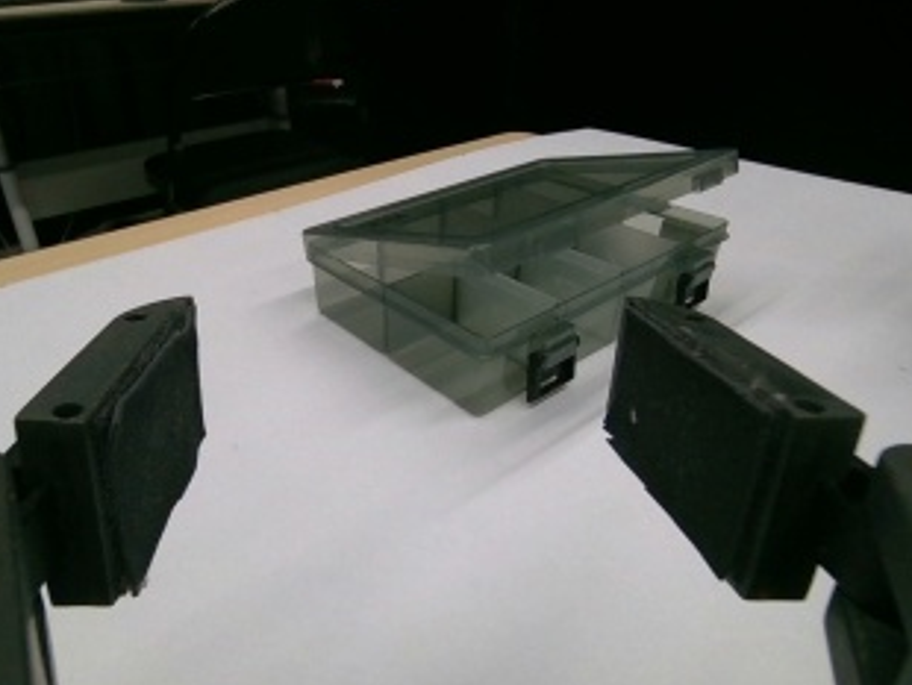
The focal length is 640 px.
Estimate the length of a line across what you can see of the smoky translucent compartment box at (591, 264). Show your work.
Actual size: about 21.2 cm
Edge pixels: (354, 334), (724, 226)
Apparent size = sqrt((724 - 354)^2 + (334 - 226)^2) = 385 px
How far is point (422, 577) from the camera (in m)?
0.21
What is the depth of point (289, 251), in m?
0.44
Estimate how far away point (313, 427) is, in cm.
27.7
